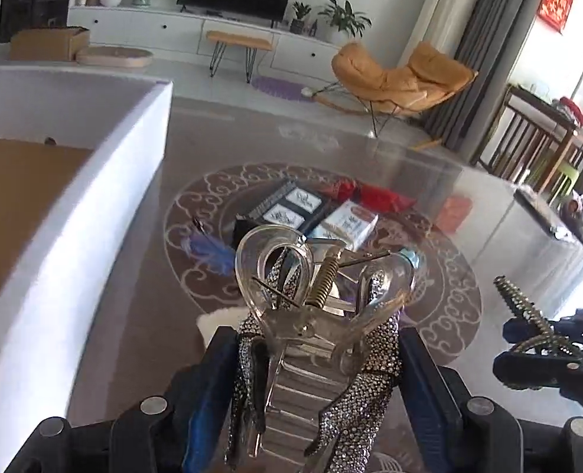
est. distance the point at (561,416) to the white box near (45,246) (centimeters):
46
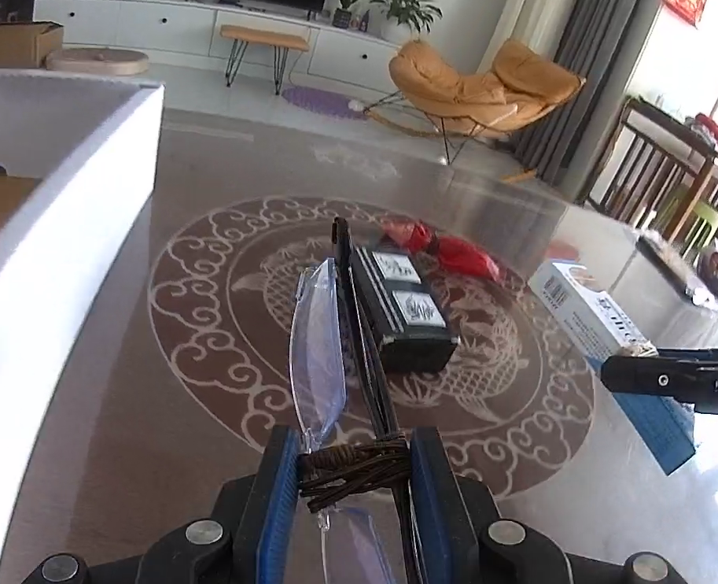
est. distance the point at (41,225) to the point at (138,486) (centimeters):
14
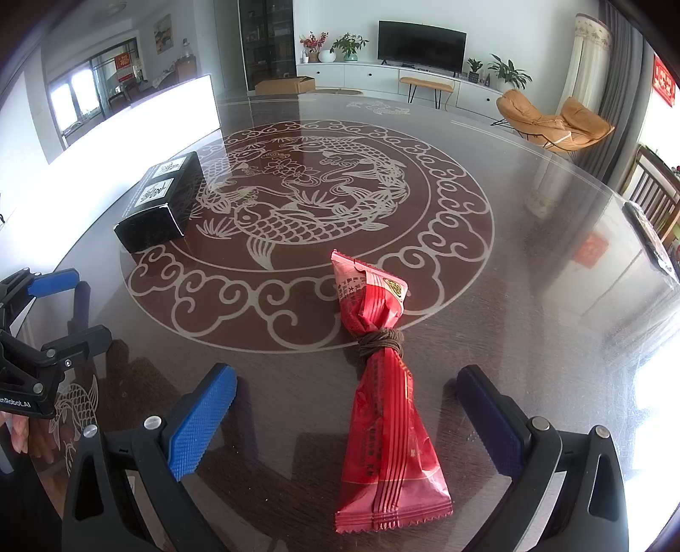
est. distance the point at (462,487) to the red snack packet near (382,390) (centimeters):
6
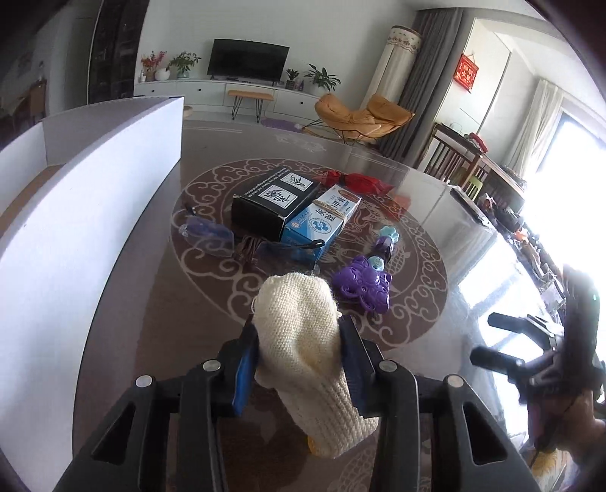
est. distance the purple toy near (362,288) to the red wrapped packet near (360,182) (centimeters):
18
